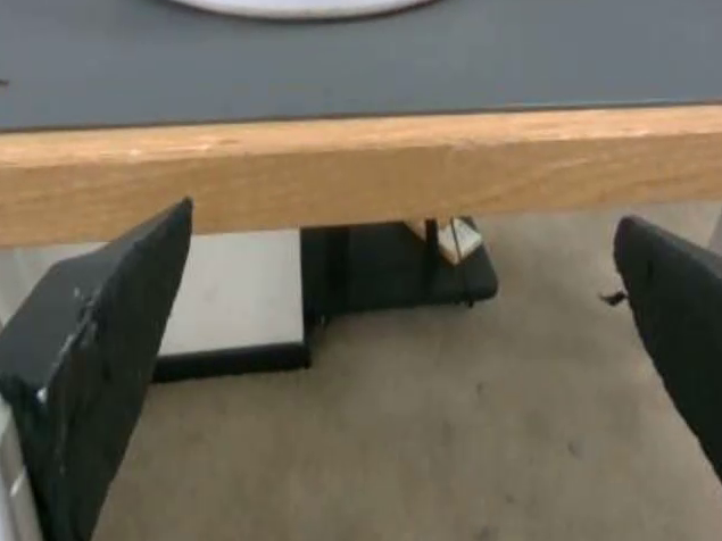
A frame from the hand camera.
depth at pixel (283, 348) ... 1120 millimeters
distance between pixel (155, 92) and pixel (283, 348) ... 950 millimeters
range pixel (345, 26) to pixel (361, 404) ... 889 millimeters
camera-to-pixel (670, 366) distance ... 108 millimeters
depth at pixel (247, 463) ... 994 millimeters
